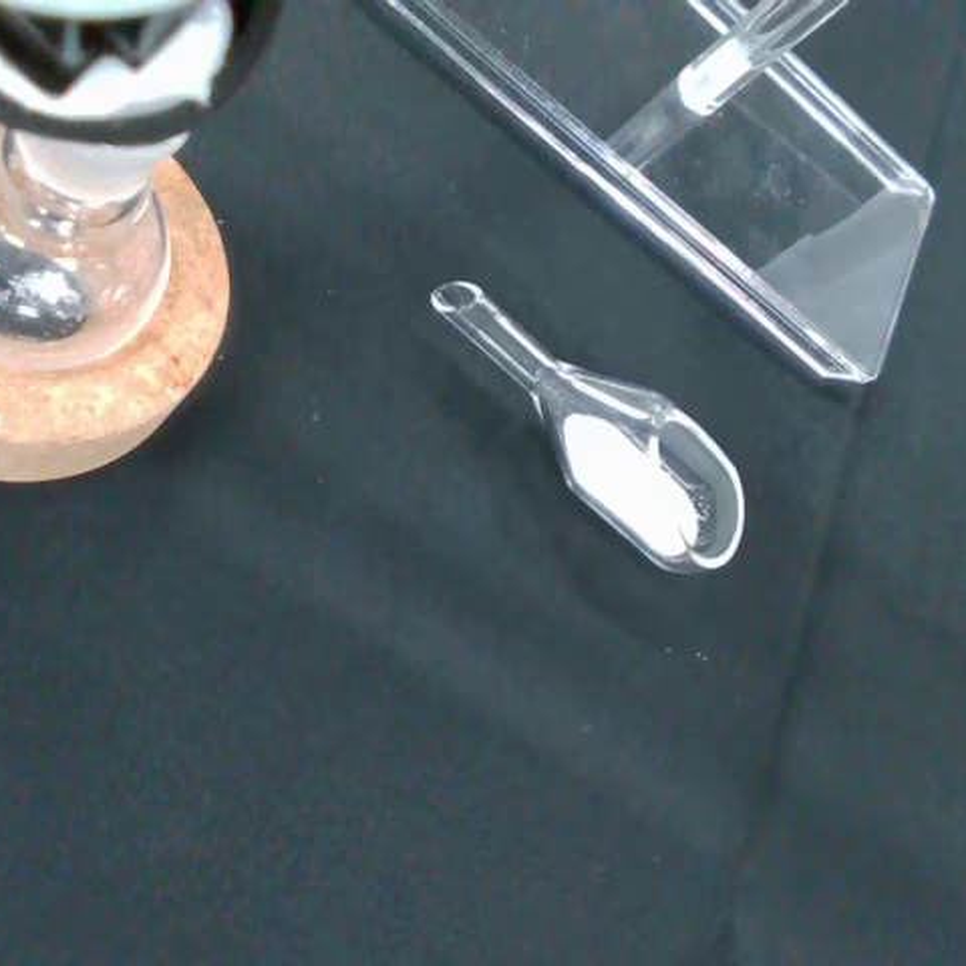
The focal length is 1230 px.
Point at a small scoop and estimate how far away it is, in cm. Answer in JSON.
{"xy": [645, 467], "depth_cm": 33.5}
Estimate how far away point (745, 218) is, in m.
0.397
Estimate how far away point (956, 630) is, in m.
0.400
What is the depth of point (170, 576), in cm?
27.1
